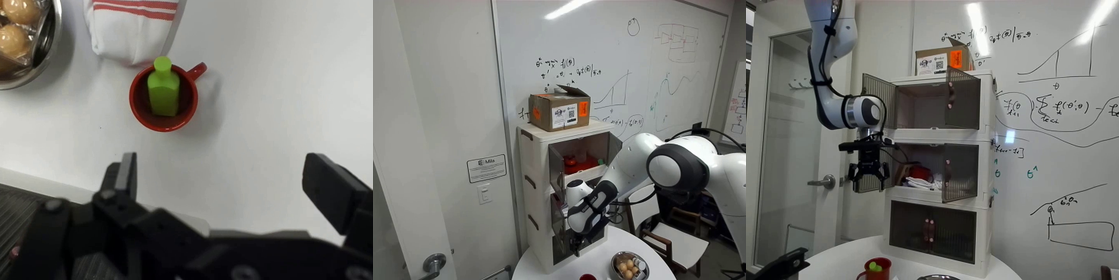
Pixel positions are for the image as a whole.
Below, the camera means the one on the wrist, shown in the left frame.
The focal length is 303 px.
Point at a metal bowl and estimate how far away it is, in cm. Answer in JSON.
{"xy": [55, 44], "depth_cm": 41.4}
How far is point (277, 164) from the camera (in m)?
0.492
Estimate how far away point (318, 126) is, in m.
0.471
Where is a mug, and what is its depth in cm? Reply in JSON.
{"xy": [161, 124], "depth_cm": 42.7}
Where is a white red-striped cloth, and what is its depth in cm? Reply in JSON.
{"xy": [132, 31], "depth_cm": 41.8}
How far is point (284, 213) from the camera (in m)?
0.512
